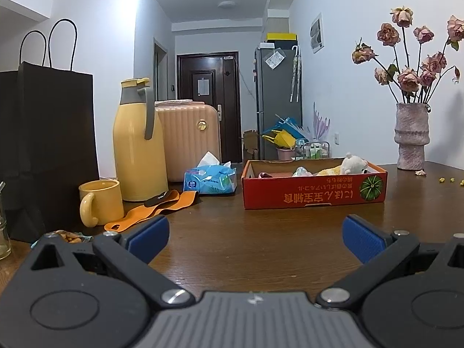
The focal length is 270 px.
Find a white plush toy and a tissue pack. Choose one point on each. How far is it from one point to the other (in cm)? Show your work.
White plush toy: pixel (354, 163), depth: about 60.8 cm
Tissue pack: pixel (209, 180), depth: about 67.8 cm
Offset across the image: about 35.1 cm
Depth offset = 67.8 - 60.8 = 7.0 cm
Total distance = sqrt(offset across the image^2 + depth offset^2) = sqrt(35.1^2 + 7.0^2) = 35.8 cm
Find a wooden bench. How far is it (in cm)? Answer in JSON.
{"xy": [276, 242], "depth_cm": 42.1}
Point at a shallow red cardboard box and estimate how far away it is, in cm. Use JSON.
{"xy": [314, 193], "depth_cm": 56.5}
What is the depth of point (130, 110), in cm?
61.1
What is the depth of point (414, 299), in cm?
5.1
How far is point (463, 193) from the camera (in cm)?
55.4
